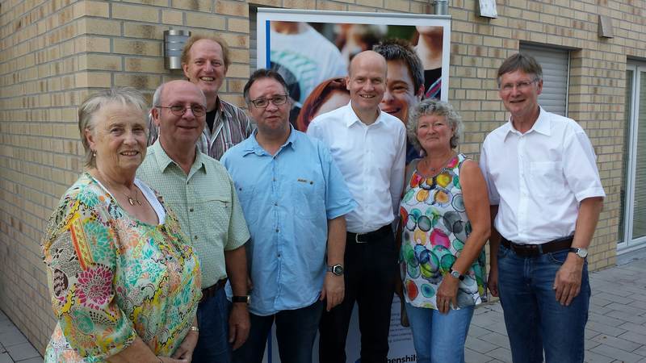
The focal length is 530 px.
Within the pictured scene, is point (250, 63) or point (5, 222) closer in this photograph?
point (250, 63)

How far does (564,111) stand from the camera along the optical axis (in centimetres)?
623

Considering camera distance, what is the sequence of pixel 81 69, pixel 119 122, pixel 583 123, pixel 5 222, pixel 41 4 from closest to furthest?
pixel 119 122, pixel 81 69, pixel 41 4, pixel 5 222, pixel 583 123

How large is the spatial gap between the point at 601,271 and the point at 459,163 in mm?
4791

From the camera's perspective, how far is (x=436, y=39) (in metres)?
3.65

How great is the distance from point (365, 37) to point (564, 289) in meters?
1.96

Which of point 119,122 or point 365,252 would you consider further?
point 365,252

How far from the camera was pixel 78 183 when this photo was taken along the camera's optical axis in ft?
5.52

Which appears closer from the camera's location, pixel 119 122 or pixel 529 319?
pixel 119 122

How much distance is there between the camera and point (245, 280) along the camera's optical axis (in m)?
2.51

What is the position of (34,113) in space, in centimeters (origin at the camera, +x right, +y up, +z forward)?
(-218, 51, 396)

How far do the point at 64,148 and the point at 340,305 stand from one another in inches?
82.5

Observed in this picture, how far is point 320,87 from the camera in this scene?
3.47 m

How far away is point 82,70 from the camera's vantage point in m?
3.01

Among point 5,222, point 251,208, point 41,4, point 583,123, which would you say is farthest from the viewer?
point 583,123

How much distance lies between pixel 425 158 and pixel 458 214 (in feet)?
1.36

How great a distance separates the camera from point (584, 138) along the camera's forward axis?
8.84ft

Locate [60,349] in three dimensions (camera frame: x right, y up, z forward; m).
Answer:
(-0.86, -0.55, 1.73)

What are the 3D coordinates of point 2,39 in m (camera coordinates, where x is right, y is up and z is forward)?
(-2.74, 1.22, 4.49)

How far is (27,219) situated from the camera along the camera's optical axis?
4223 millimetres

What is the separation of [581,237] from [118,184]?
7.12 ft

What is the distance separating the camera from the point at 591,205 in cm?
263

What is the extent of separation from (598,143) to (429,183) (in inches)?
179
